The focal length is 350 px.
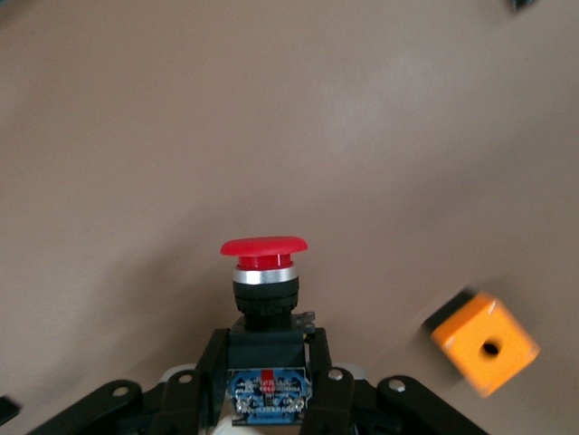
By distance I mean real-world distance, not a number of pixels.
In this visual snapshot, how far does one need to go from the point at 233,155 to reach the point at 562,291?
439 mm

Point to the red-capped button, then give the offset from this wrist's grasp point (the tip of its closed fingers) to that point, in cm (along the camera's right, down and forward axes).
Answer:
[263, 247], offset (0.0, -4.8, -2.3)

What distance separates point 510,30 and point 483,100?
8.7 centimetres

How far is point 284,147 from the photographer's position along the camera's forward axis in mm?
424

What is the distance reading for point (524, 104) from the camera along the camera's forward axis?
0.418 metres

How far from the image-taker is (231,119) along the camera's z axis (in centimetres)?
42.2

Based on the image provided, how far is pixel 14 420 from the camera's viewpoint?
44.4cm

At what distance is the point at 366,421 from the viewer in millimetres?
104

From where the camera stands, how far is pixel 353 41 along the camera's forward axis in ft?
1.366

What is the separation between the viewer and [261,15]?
1.362 ft

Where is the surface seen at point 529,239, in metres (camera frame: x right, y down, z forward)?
(0.293, 0.026, 0.428)

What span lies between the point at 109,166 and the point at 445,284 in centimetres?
43.8

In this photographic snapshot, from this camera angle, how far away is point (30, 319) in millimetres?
437

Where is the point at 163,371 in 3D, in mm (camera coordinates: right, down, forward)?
(-162, 192, 440)

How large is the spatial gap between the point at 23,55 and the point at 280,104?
31.7 centimetres

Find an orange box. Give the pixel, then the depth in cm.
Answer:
[484,343], 37.7 cm
